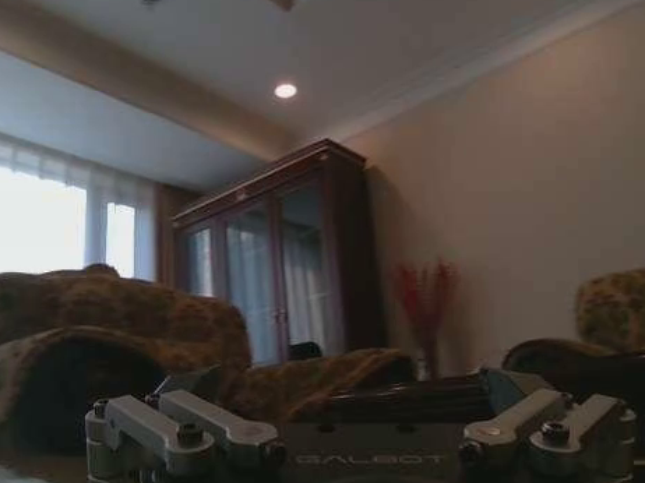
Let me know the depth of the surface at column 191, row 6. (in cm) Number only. 280.5
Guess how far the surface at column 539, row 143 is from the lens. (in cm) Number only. 291.5
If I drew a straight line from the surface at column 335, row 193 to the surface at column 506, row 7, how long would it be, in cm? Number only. 139.4
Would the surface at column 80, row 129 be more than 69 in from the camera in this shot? Yes.
